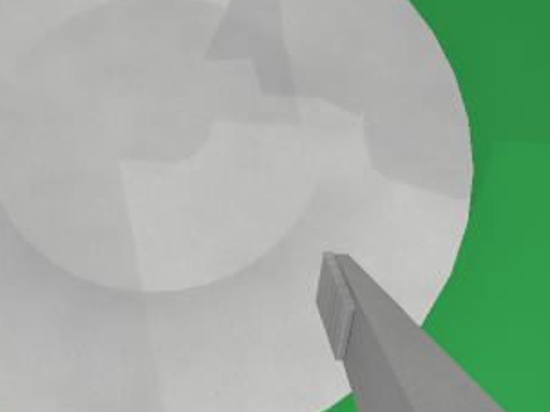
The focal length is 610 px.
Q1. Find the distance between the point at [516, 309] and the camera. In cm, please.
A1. 19.3cm

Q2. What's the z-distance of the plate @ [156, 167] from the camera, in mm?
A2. 189mm

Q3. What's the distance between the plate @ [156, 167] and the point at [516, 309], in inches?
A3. 4.3in

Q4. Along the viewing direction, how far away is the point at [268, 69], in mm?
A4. 207mm

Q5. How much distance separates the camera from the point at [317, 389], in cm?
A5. 16.3cm

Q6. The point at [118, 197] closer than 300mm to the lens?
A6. yes

